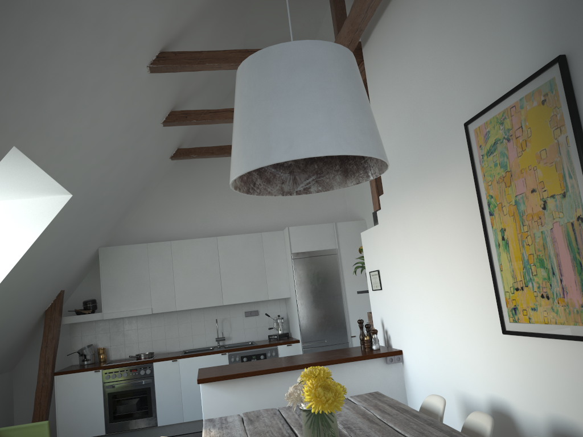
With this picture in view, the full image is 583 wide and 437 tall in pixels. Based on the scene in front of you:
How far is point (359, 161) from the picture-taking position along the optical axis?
95.3 inches

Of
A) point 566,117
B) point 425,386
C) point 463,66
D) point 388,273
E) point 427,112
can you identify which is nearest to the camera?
point 566,117

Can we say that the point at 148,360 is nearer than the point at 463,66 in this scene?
No

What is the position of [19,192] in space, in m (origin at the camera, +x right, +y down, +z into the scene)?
(-2.29, -0.22, 4.26)

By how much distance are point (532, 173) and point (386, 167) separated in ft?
2.34

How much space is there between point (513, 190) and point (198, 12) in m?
3.26

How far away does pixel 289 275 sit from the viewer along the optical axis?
6704 mm

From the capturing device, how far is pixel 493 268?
2.72 meters

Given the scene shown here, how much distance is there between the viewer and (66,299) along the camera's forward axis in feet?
21.8

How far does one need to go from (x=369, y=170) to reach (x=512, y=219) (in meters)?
0.78

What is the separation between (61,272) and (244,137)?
451 centimetres

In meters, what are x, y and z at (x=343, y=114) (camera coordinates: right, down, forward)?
(0.20, -0.41, 1.96)

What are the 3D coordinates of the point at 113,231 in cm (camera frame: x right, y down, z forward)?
(-233, 18, 662)

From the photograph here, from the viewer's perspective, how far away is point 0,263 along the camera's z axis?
14.3ft

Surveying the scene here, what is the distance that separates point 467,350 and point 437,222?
835 mm

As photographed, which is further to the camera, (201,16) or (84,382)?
(84,382)

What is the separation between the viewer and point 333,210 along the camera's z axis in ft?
24.7

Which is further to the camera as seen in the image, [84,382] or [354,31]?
[84,382]

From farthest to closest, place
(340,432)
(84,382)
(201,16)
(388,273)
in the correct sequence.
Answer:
(84,382), (201,16), (388,273), (340,432)

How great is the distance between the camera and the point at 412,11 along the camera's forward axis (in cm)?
346

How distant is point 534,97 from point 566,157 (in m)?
0.34

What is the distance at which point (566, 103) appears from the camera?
2.08 meters

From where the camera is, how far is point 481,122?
106 inches
